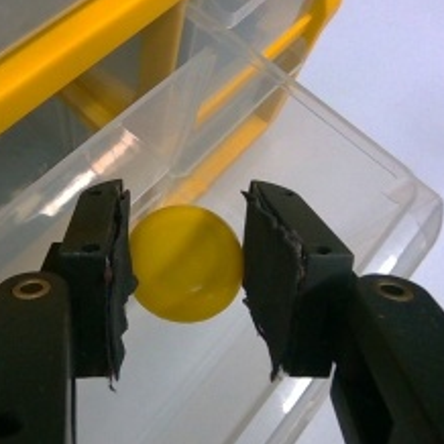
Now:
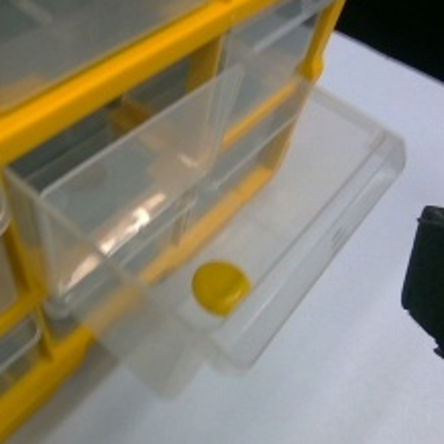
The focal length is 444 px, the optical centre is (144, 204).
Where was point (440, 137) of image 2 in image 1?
out of view
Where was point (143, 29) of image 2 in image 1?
[31, 22]
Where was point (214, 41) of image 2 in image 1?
[173, 10]
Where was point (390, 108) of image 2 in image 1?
[420, 31]
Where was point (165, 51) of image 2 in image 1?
[76, 54]
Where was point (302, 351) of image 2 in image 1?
hidden
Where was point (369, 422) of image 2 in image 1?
hidden
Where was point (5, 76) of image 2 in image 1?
out of view
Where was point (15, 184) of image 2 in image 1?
out of view
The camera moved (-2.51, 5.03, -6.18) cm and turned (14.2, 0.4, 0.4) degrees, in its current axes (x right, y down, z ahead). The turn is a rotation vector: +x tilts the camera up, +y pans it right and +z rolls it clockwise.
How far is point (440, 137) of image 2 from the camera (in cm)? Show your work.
In image 1: out of view, so can't triangulate
Estimated depth ~ 46.8 cm
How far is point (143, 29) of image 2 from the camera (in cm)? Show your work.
In image 1: (31, 22)
Lens distortion: small
Without the rotation = (31, 22) rotated by (-14.2, -0.4, -0.4) degrees = (34, 141)
Disparity in y = 141 - 29 = 112 px
Pixels from centre = 141 - 204 = -63 px
Depth = (focal length * move down - pixels from centre * move ahead) / disparity = (444 * 5.03 - (-63) * (-6.18)) / 112 = (2233.32 - 389.34) / 112 = 1843.98 / 112 = 16.5 cm
